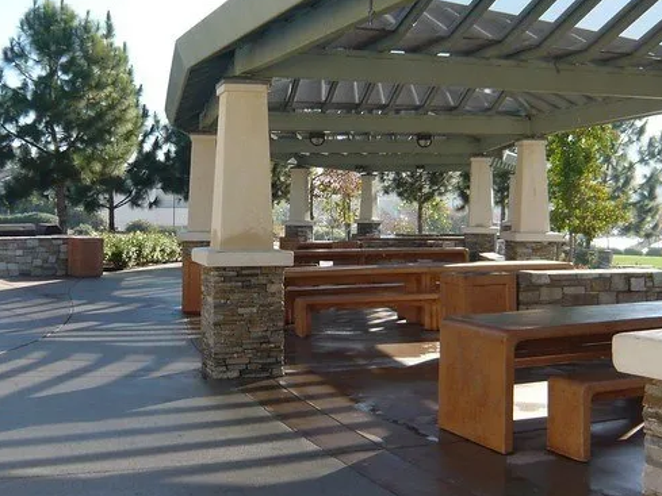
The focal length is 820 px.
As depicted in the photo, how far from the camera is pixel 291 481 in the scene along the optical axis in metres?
5.01

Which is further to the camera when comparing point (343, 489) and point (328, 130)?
point (328, 130)

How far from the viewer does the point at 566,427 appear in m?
5.48

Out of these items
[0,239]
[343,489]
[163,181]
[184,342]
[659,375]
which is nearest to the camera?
[659,375]

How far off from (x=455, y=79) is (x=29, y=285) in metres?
11.3

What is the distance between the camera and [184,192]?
27807 mm

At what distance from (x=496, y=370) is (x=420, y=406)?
1.45 meters

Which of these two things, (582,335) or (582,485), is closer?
(582,485)

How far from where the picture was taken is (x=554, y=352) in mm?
6637

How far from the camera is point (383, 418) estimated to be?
6.52 metres

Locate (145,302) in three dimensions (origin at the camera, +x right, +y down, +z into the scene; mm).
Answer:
(-3204, 930, 14225)

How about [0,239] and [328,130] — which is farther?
[0,239]

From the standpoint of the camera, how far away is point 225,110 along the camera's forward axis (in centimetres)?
826

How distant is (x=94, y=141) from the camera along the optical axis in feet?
78.3

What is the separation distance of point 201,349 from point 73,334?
86.9 inches

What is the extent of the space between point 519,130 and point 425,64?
6865 millimetres

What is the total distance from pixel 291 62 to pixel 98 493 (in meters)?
4.55

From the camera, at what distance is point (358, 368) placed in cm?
853

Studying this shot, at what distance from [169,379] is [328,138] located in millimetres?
10090

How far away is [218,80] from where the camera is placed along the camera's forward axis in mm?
9227

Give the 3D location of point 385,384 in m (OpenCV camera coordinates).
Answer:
(0.51, 1.28, 7.74)

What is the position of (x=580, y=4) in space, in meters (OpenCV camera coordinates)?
(2.17, -2.12, 6.99)

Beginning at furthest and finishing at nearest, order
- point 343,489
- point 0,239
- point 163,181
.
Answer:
point 163,181, point 0,239, point 343,489
